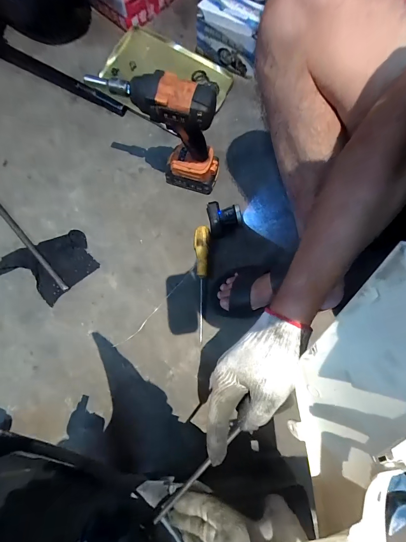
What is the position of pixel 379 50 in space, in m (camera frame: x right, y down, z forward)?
(0.190, -0.237, 0.300)

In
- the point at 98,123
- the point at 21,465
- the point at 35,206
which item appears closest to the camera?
the point at 21,465

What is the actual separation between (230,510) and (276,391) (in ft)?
0.496

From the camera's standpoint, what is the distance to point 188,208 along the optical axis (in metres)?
0.646

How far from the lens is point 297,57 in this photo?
30.8cm

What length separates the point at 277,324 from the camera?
0.261m

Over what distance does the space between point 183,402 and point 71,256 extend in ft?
1.288

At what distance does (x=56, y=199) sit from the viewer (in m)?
0.641

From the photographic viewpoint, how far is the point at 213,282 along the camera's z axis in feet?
1.931

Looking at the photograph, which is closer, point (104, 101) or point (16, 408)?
point (16, 408)

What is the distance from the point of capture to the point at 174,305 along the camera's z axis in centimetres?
58.1

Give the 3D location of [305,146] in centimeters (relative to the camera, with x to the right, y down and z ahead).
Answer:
(13.6, -16.4, 36.7)

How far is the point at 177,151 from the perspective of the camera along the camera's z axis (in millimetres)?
598

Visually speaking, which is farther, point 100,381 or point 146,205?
point 146,205

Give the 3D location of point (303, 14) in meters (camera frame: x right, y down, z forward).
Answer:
(0.105, -0.268, 0.291)

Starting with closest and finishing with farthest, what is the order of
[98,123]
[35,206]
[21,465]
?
[21,465], [35,206], [98,123]

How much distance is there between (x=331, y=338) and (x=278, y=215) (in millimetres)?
458

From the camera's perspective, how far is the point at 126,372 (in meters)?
0.557

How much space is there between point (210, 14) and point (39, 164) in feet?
1.737

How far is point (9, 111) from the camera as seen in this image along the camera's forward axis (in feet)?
2.384

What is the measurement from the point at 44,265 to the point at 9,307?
11.6 centimetres

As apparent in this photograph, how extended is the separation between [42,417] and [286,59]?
71.1cm

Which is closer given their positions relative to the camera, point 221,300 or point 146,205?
point 221,300
